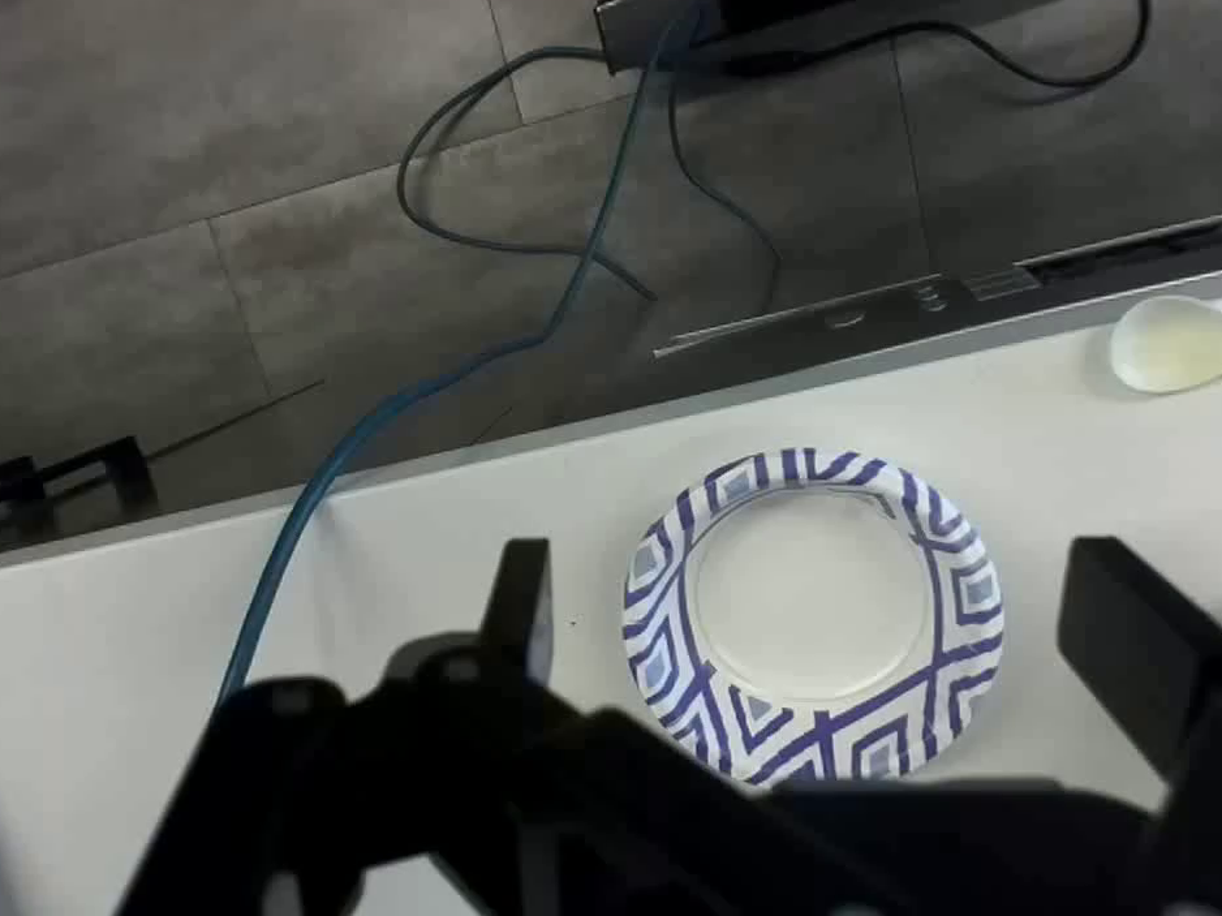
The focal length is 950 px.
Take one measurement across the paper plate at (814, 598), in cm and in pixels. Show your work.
Real span ≈ 15.0 cm
Edge pixels: (622, 626), (1001, 603)
Span in the image = √((1001 − 622)² + (626 − 603)²) = 380 px
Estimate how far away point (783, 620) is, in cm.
42.4
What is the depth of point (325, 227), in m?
1.328
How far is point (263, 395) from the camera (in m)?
1.403
